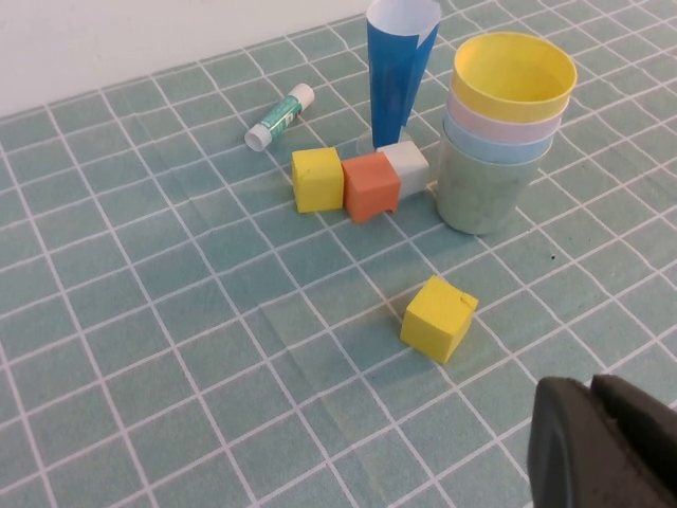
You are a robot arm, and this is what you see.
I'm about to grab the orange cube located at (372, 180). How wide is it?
Roughly 43 mm.

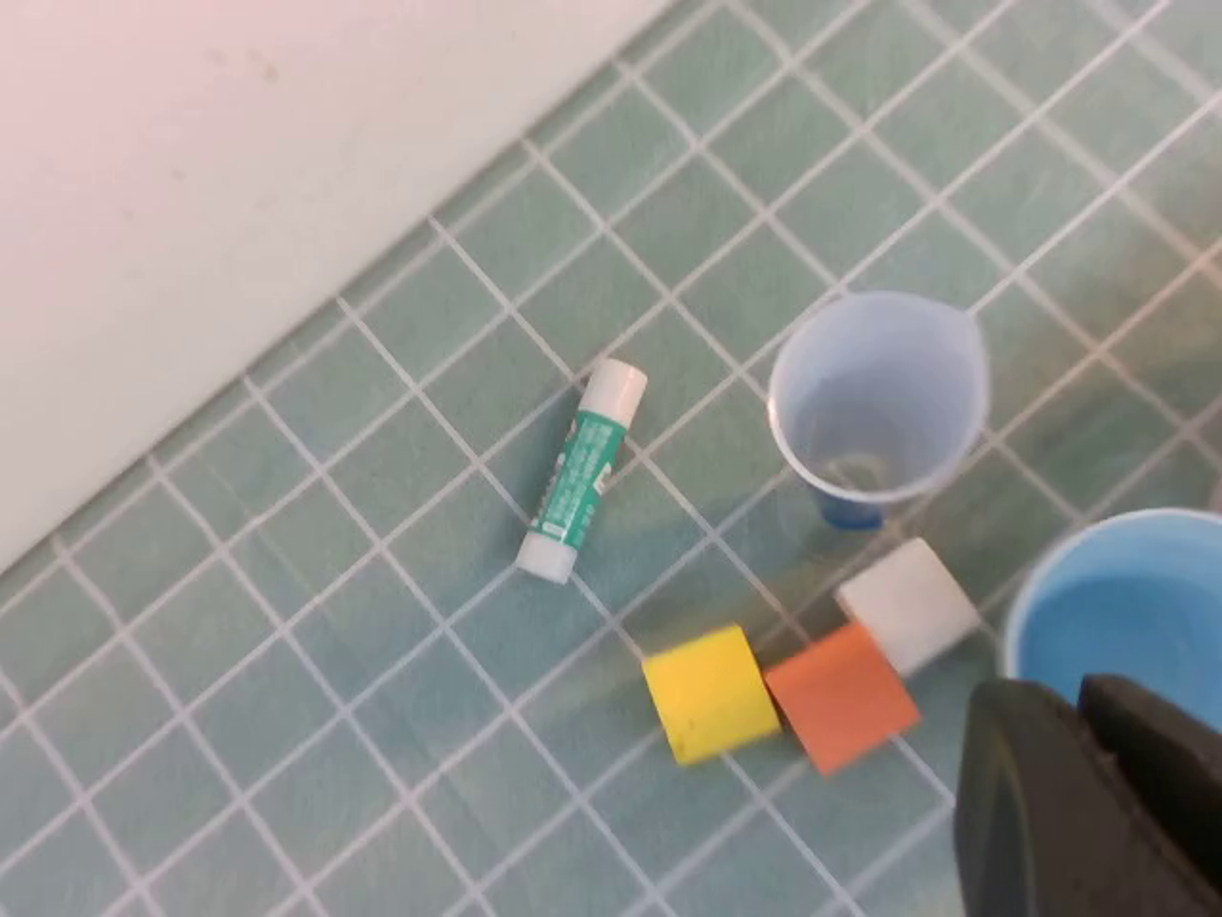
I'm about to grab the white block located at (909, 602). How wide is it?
Roughly 32 mm.

